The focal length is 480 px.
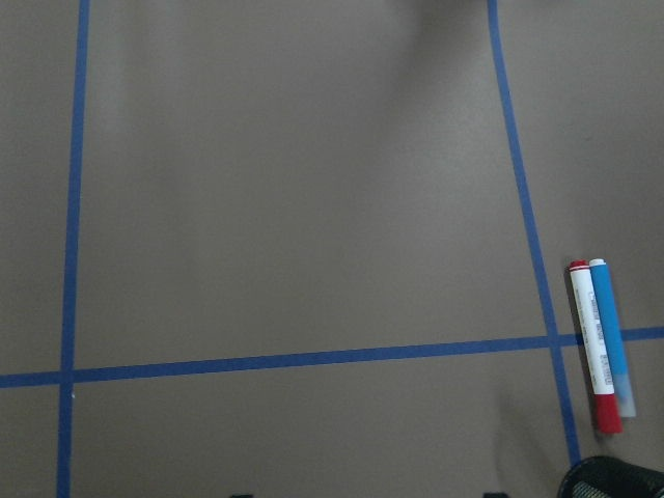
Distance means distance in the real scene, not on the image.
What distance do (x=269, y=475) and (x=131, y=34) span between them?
1.365 ft

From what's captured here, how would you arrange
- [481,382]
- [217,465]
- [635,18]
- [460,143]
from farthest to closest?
[635,18]
[460,143]
[481,382]
[217,465]

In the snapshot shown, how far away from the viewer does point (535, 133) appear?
465 millimetres

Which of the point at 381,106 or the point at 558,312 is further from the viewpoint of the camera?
the point at 381,106

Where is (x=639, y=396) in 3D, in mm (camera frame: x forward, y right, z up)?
(412, 264, -125)

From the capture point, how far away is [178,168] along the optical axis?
431mm

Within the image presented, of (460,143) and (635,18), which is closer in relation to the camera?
(460,143)

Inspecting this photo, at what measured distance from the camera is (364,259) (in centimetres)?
42.3

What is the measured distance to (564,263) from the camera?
0.436 metres

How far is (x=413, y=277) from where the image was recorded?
1.386 ft

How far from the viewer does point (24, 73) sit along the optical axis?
44.1 centimetres

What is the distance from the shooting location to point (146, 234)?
0.415m

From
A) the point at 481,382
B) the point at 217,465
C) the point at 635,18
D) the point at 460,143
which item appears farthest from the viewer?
the point at 635,18

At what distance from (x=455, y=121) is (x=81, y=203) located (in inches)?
13.72

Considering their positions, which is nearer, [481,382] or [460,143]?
[481,382]

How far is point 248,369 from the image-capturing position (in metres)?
0.395

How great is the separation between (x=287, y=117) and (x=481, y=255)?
0.218m

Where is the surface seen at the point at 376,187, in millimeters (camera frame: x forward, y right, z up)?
(440, 40, 58)

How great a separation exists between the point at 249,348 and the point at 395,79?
0.288 m

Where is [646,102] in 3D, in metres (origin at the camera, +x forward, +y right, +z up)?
(0.483, 0.317, 0.150)

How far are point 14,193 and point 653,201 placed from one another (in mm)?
582

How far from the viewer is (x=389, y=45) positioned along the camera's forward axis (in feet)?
1.562

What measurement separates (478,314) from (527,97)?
22.4cm
